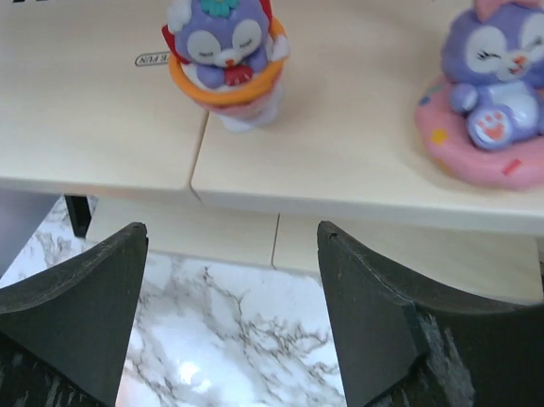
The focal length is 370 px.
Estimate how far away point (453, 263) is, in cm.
32.9
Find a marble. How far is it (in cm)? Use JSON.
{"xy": [227, 335], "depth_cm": 38.2}
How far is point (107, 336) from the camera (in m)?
0.105
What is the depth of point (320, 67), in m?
0.199
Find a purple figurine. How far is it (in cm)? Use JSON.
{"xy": [217, 30], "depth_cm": 13.5}
